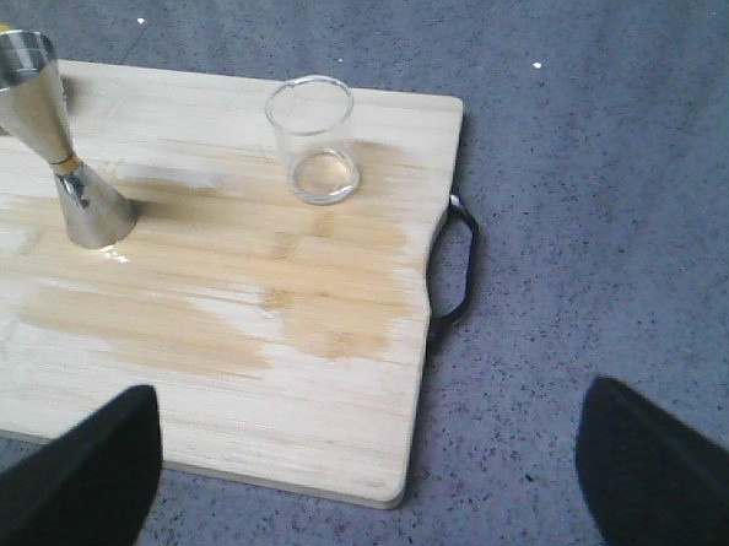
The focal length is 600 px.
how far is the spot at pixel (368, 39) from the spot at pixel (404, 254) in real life I'd say 0.236 m.
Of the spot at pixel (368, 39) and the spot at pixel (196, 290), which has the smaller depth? Going with the spot at pixel (196, 290).
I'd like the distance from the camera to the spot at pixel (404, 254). Depth: 0.339 m.
